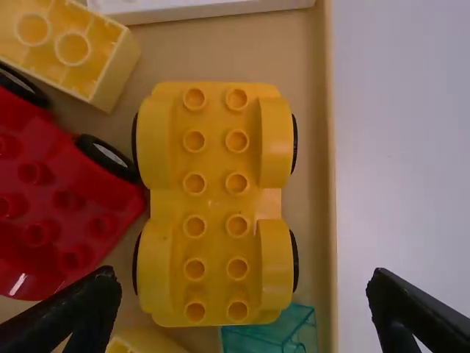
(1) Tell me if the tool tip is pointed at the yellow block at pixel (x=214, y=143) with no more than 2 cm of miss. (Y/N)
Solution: N
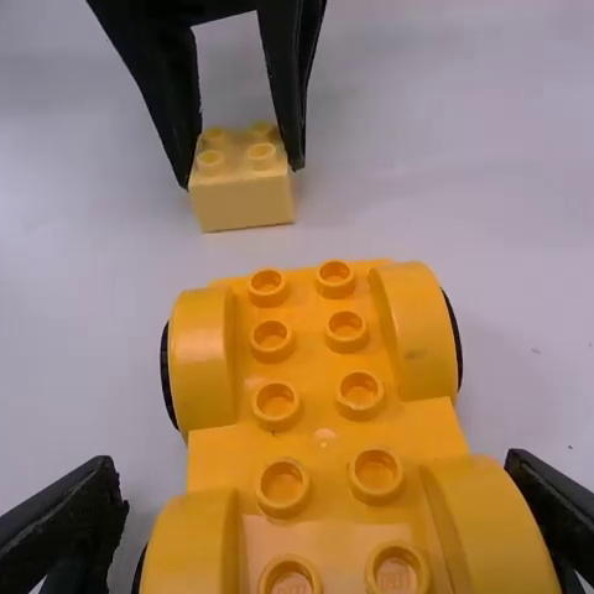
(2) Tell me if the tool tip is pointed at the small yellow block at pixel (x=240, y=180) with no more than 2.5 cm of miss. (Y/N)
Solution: N
